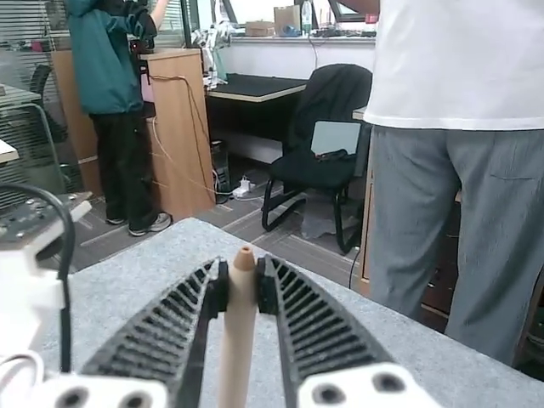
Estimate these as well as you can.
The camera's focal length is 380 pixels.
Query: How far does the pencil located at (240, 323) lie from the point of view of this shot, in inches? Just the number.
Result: 5.3
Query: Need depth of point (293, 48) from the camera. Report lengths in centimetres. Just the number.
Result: 244.1
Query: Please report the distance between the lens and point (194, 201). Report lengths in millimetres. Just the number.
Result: 2271
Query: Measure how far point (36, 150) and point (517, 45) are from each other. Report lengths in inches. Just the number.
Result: 98.9
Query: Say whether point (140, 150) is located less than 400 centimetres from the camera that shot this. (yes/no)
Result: yes
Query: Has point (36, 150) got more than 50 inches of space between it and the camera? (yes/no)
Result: yes
